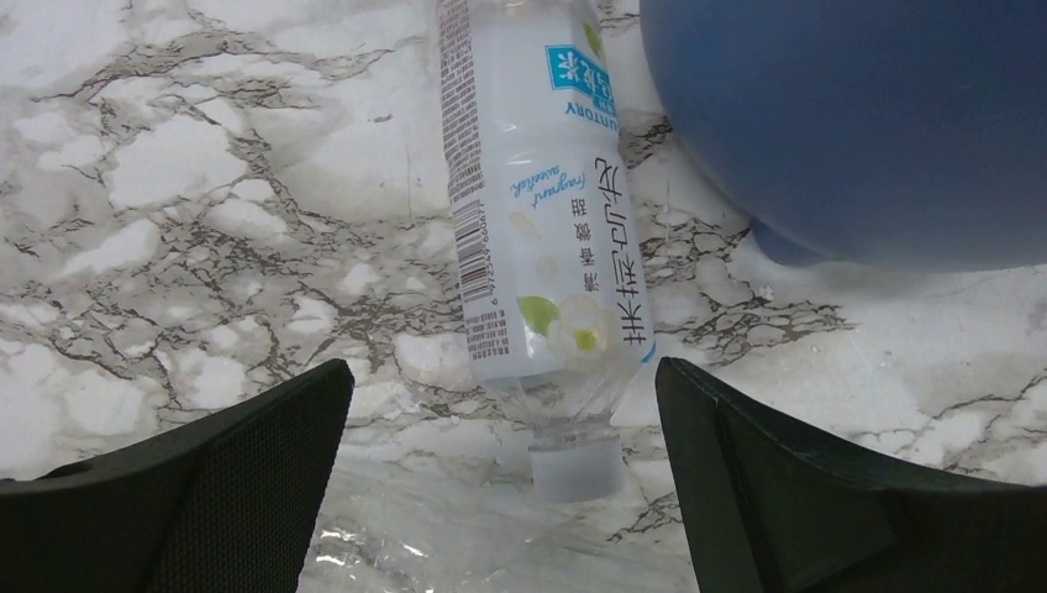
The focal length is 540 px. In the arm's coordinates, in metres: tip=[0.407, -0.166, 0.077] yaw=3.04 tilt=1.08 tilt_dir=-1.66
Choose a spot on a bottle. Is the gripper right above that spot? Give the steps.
Bottle: at (551, 268)
Spot straight below the gripper: (503, 372)
Gap right in the image ≈ 0.014 m
Gap up in the image ≈ 0.030 m
Image right, in the arm's axes = (cos(yaw), sin(yaw)) = (cos(3.04), sin(3.04)) = (-0.995, 0.101)
Image up, in the arm's axes = (-sin(yaw), cos(yaw)) = (-0.101, -0.995)
Move = gap right × image right + gap up × image up = 0.014 × (-0.995, 0.101) + 0.030 × (-0.101, -0.995) = (-0.017, -0.028) m
New position = tip + move = (0.407, -0.166) + (-0.017, -0.028) = (0.390, -0.194) m
Length of the move = √((-0.017)² + (-0.028)²) = 0.033 m
Lined up (within 0.02 m)? 0.033 ≥ 0.02, so no
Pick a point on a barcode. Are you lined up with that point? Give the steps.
Barcode: at (471, 219)
Spot straight below the gripper: (503, 372)
Gap right in the image ≈ -0.011 m
Gap up in the image ≈ 0.048 m
Image right, in the arm's axes = (cos(yaw), sin(yaw)) = (cos(3.04), sin(3.04)) = (-0.995, 0.101)
Image up, in the arm's axes = (-sin(yaw), cos(yaw)) = (-0.101, -0.995)
Move = gap right × image right + gap up × image up = -0.011 × (-0.995, 0.101) + 0.048 × (-0.101, -0.995) = (0.006, -0.049) m
New position = tip + move = (0.407, -0.166) + (0.006, -0.049) = (0.413, -0.215) m
Length of the move = √(0.006² + (-0.049)²) = 0.049 m
Lined up (within 0.02 m)? 0.049 ≥ 0.02, so no
